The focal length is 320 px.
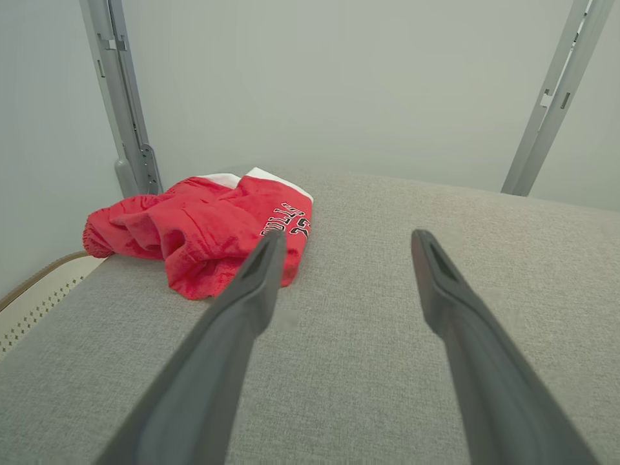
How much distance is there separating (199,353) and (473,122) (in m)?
0.80

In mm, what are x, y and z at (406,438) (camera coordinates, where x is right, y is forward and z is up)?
(62, 198, -132)

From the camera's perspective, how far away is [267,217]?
34.7 cm

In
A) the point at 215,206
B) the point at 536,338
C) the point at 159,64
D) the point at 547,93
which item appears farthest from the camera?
the point at 159,64

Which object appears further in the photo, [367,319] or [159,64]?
[159,64]

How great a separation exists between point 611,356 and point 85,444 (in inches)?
15.22

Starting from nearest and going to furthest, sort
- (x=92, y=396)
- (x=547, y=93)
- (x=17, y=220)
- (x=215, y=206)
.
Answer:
(x=92, y=396) < (x=215, y=206) < (x=17, y=220) < (x=547, y=93)

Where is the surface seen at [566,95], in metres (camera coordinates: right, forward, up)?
(0.564, 0.625, 0.304)

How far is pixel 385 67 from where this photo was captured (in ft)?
2.23

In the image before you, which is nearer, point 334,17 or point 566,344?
point 566,344

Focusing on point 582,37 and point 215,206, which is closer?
point 215,206

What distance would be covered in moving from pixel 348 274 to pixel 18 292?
1.936ft

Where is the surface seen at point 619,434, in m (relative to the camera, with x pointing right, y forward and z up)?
(0.211, 0.191, -0.140)

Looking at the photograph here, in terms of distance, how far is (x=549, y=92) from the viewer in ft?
2.07

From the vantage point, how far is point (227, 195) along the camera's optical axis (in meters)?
0.38

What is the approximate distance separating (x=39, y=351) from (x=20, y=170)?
44.2cm

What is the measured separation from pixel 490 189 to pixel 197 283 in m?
0.76

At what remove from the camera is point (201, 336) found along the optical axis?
70 millimetres

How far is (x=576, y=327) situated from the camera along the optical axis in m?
0.25

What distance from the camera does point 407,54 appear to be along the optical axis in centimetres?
65.5

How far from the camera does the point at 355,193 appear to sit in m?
0.45

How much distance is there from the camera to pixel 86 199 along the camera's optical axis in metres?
0.70

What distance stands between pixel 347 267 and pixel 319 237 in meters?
0.05
